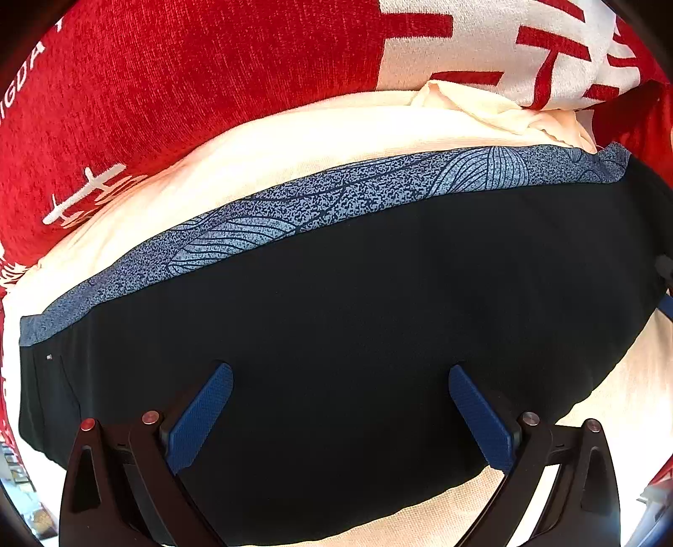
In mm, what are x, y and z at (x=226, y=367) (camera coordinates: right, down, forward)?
(-52, 39, 108)

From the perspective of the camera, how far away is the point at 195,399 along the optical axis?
3.09 inches

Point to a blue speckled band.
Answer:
[337, 198]

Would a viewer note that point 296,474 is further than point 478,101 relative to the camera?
No

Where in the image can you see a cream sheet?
[295, 143]

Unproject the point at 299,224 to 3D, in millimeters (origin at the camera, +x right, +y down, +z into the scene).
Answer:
(-23, -34, 147)

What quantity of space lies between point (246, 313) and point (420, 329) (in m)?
0.090

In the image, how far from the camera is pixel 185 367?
0.126 meters

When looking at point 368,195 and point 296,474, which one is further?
point 368,195

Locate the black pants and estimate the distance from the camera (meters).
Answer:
(358, 303), 0.128 meters

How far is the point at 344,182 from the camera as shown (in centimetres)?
14.8

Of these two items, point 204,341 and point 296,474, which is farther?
point 204,341

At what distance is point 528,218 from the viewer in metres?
0.127

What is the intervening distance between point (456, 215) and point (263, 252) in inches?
4.52

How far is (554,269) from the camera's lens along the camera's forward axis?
0.114 m

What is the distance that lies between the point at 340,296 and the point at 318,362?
0.034 metres

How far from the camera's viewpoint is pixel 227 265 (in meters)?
0.146

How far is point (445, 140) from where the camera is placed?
0.477 feet

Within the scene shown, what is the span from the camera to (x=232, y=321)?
0.133 m

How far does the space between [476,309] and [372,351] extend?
5.8cm
